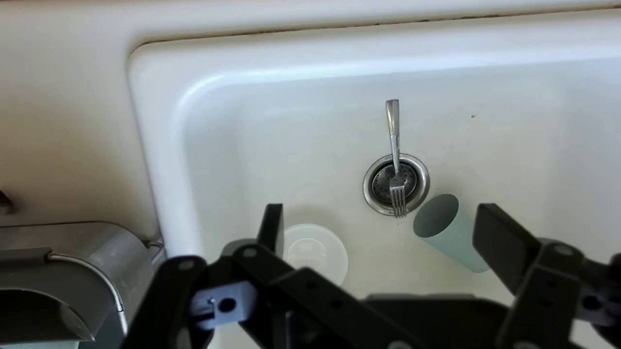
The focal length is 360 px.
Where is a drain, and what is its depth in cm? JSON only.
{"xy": [380, 172], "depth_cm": 58.3}
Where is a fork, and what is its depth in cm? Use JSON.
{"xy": [398, 181], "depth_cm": 58.9}
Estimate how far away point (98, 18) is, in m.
0.356
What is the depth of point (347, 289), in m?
0.642
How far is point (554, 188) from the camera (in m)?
0.579
